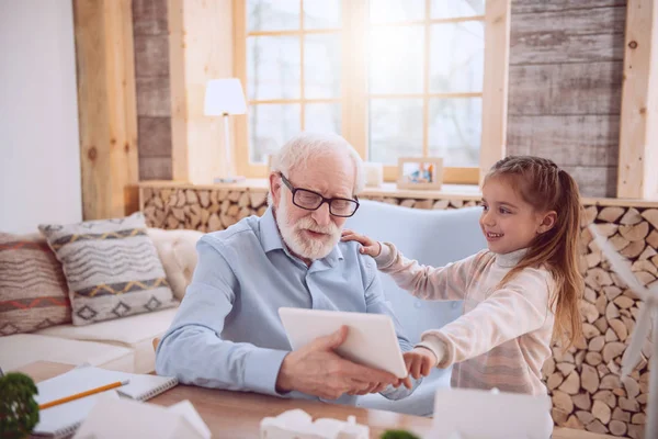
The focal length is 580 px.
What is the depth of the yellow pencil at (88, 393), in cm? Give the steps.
Edges: (38, 408), (128, 380)
Actual size across the view ≈ 18.4 cm
Apparent size = √((128 − 38)² + (408 − 380)²) = 94 px
Depth = focal length × actual size ÷ apparent size = 580 × 18.4 ÷ 94 = 113.5 cm
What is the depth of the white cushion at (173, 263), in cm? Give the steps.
Edges: (178, 229), (178, 301)
Actual size across the view ≈ 36.7 cm
Apparent size = 301 − 229 = 72 px
Depth = focal length × actual size ÷ apparent size = 580 × 36.7 ÷ 72 = 295.6 cm
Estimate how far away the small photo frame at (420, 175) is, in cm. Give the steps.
Edges: (398, 173), (442, 173)
Actual size across the view ≈ 23.1 cm
Apparent size = 442 − 398 = 44 px
Depth = focal length × actual size ÷ apparent size = 580 × 23.1 ÷ 44 = 304.5 cm
